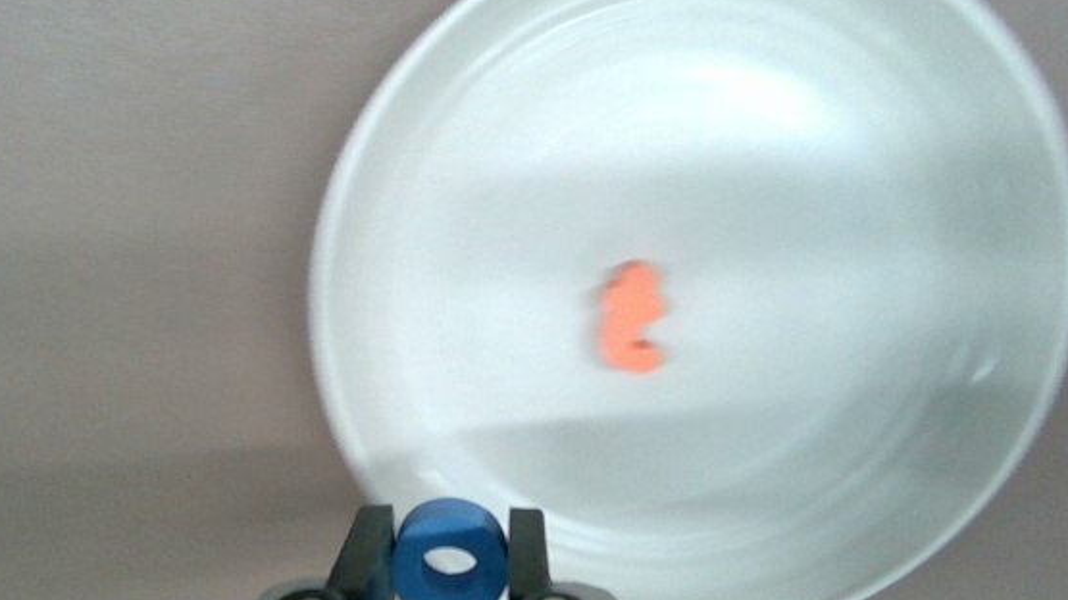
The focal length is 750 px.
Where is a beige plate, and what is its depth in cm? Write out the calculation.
Position in the image: (460, 129)
Endpoints: (374, 94), (1041, 420)
Size in pixels = sqrt((1041 - 374)^2 + (420 - 94)^2) = 742 px
Physical size: about 19.6 cm
Distance from the camera = focal length * physical size / size in pixels = 750 * 19.6 / 742 = 19.8 cm
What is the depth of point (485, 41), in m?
0.184
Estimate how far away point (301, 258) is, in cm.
21.5
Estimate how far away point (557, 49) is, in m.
0.191
